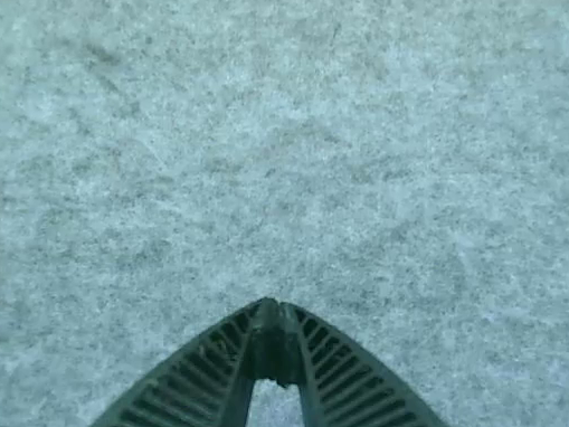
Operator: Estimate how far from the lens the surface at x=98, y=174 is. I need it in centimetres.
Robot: I'd estimate 17 centimetres.
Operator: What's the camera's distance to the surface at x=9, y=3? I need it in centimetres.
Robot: Estimated at 19 centimetres.
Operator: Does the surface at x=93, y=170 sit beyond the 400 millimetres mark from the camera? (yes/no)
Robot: No.
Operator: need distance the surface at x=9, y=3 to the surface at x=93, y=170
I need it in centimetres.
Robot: Looks like 8 centimetres.
